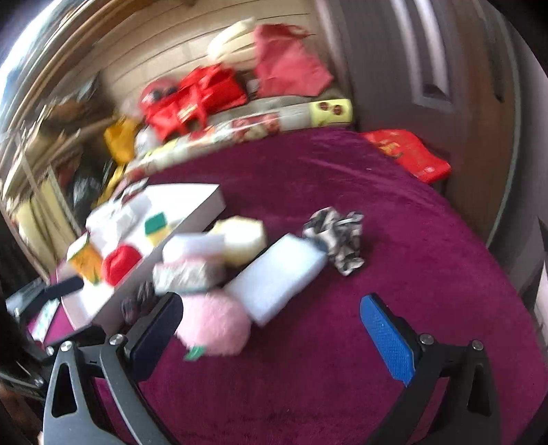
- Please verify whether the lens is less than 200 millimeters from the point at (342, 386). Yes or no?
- yes
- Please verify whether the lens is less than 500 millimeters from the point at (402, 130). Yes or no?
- no
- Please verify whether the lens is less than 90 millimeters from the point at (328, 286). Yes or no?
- no
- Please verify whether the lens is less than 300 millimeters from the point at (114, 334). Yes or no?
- yes
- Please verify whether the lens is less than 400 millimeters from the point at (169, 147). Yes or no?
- no
